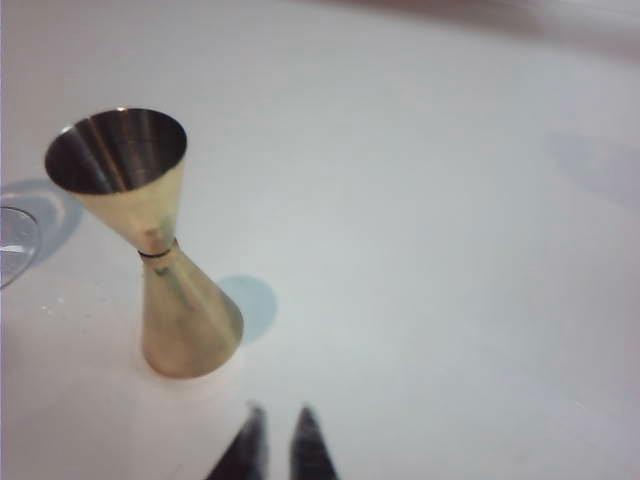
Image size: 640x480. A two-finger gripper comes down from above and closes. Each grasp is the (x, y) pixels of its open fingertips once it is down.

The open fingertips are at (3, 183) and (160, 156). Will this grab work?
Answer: No

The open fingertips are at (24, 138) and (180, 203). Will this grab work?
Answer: No

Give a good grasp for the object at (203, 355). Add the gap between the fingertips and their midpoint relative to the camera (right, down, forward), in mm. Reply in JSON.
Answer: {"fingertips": [[49, 247], [230, 183]], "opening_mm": 65, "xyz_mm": [-66, -9, 167]}

